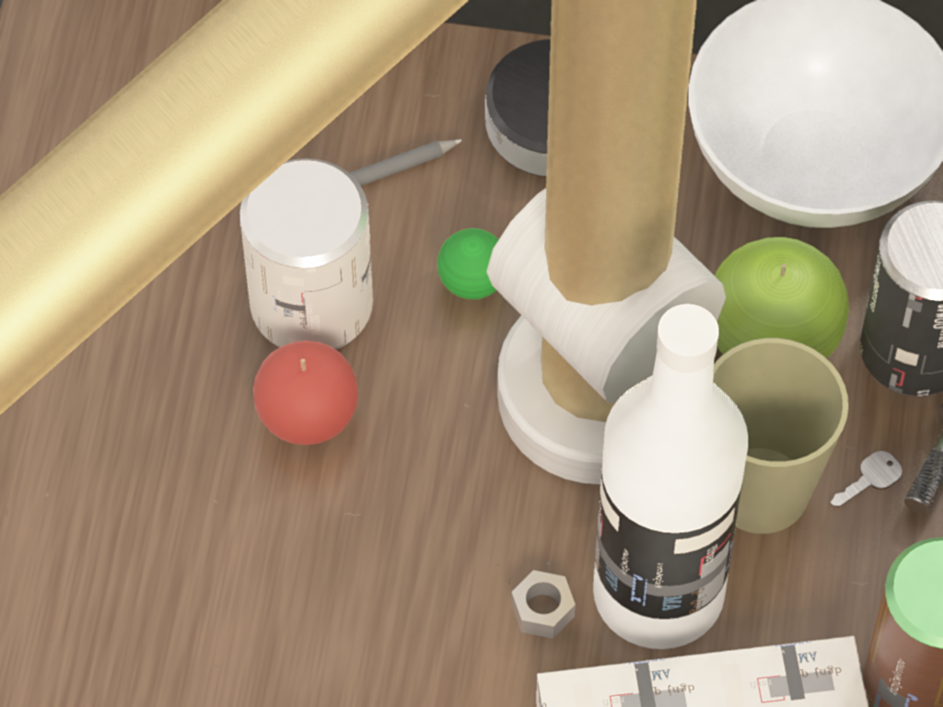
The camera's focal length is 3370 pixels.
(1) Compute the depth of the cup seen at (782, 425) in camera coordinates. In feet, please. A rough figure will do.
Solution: 6
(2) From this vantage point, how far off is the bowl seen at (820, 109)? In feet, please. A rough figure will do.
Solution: 7
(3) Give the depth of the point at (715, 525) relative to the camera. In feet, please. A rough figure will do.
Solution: 6
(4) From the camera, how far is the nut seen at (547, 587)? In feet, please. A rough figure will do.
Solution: 6
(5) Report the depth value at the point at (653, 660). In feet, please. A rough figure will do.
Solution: 6
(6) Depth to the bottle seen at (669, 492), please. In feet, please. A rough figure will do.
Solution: 6
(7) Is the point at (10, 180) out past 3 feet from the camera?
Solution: Yes.
